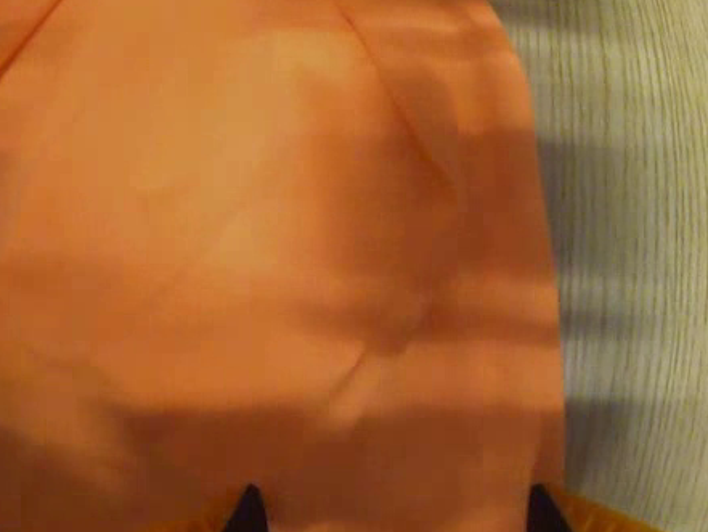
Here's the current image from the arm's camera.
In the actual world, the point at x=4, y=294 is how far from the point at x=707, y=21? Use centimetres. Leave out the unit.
28.1
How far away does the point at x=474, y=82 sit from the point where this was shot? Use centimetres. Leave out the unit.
14.1
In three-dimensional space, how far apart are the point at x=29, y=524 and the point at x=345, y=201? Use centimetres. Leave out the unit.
17.7
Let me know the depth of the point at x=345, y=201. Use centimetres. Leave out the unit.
14.3
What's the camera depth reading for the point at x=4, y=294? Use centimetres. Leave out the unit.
15.4
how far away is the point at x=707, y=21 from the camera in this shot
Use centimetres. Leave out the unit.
14.0
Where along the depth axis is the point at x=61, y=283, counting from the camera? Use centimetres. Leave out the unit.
15.2
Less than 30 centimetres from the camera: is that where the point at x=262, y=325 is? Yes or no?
yes
